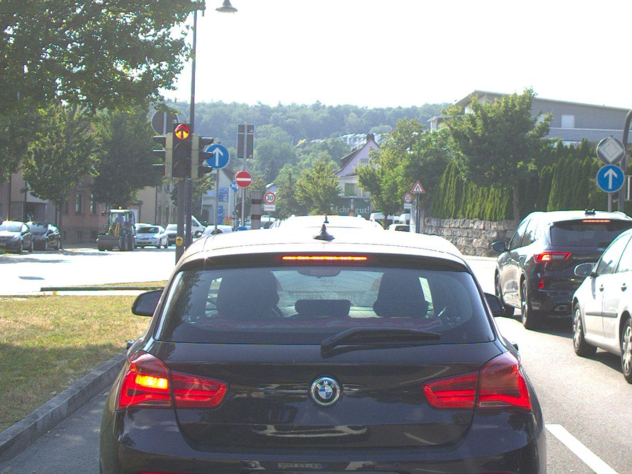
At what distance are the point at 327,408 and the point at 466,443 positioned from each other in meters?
0.52

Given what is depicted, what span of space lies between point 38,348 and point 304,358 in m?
9.87

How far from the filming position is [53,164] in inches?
3008

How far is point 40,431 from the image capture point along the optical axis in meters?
9.03

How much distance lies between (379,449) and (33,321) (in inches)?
554

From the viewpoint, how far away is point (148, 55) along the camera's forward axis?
53.1 ft

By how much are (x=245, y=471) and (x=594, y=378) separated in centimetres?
894

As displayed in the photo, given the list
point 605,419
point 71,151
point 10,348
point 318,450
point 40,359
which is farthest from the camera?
point 71,151

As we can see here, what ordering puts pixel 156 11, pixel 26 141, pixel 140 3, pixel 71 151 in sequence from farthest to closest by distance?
pixel 71 151 > pixel 26 141 > pixel 156 11 > pixel 140 3

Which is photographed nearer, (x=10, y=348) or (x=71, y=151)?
(x=10, y=348)

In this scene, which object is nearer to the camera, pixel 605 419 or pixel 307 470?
pixel 307 470

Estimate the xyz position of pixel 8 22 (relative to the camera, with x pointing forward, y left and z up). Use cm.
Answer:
(1495, 333, 230)

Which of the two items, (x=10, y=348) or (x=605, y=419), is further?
(x=10, y=348)

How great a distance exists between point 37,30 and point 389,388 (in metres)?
12.0

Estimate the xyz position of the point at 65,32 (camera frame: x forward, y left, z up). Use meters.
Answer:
(16.25, 2.94, 2.39)

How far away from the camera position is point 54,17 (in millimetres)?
15423

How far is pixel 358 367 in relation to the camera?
4845 millimetres

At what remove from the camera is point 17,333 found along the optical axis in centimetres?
1644

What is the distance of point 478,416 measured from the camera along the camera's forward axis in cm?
498

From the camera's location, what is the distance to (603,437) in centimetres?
962

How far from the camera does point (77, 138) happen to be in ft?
251

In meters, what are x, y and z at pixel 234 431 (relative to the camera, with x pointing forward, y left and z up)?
(4.82, 0.28, -0.67)

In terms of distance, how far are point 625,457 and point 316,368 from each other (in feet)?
14.5
